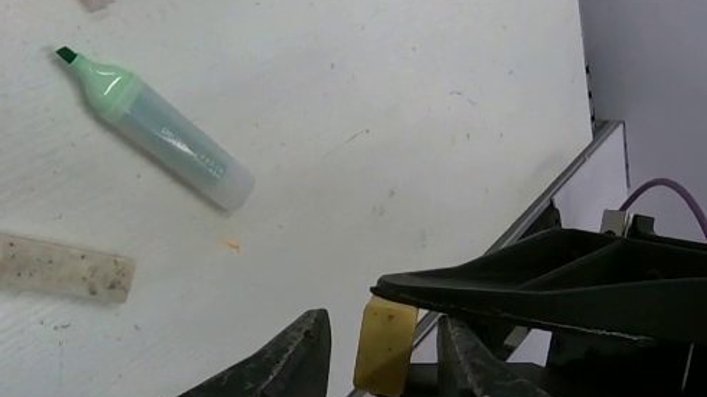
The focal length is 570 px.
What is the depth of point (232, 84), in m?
0.289
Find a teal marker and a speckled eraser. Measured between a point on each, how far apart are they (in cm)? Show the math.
Teal marker: pixel (115, 91), depth ≈ 23.4 cm
Speckled eraser: pixel (19, 262), depth ≈ 21.9 cm
Difference across the image ≈ 7.8 cm
Depth difference = 23.4 - 21.9 = 1.5 cm
Total distance = √(difference across the image² + depth difference²) = √(7.8² + 1.5²) = 7.9 cm
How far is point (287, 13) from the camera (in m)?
0.307
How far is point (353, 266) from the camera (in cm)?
37.8
